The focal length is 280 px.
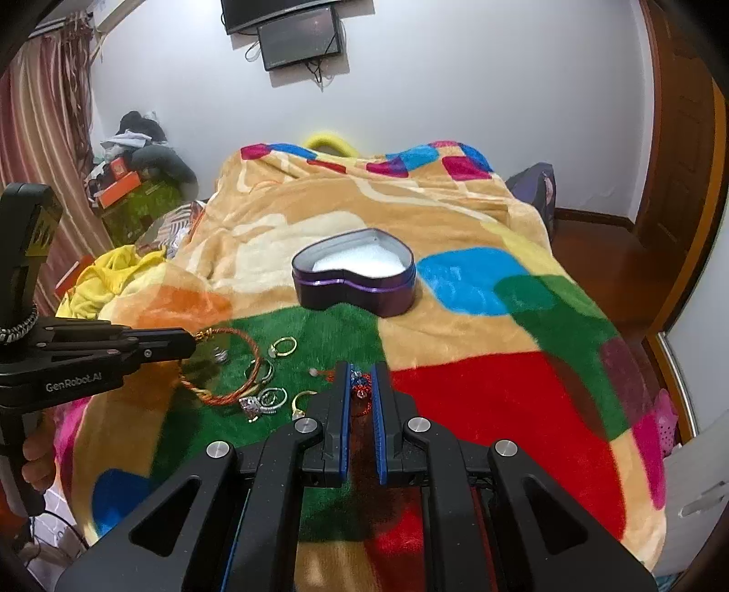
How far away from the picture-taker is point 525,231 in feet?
1.398

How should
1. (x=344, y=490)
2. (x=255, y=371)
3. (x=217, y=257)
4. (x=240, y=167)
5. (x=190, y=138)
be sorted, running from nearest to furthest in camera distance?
1. (x=344, y=490)
2. (x=255, y=371)
3. (x=217, y=257)
4. (x=240, y=167)
5. (x=190, y=138)

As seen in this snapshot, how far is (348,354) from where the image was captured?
0.610 ft

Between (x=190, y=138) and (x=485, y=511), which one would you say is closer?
(x=485, y=511)

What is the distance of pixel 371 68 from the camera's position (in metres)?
1.018

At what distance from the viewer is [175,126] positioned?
125.5 cm

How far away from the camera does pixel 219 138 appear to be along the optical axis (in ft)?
4.364

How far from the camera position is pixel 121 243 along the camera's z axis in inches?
53.55

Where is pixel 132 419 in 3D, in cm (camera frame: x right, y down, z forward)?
(-15.1, 8.0, 13.4)

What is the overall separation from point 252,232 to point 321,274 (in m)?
0.211

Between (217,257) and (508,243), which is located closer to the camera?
(508,243)

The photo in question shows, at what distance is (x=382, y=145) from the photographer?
4.278 ft

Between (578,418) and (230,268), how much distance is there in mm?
356

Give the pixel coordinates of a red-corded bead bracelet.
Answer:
(359, 386)

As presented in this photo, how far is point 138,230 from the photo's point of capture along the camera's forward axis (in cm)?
127.7

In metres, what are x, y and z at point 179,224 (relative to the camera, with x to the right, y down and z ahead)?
(-0.716, -0.316, 0.961)

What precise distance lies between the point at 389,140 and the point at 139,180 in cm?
143.0

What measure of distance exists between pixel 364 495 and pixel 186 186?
2.055 m
